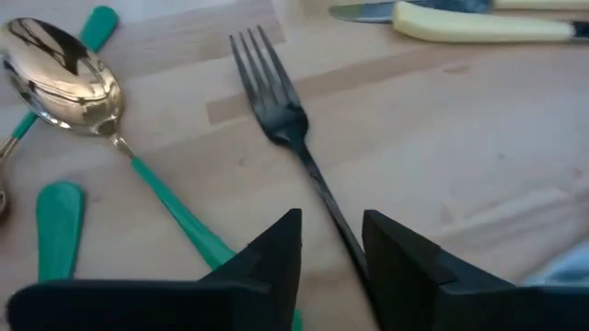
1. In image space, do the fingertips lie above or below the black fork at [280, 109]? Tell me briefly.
In the shot, the fingertips are below the black fork at [280, 109].
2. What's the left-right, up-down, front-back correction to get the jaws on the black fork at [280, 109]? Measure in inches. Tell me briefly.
Shift 0.8 in left, 1.1 in up and 2.9 in forward.
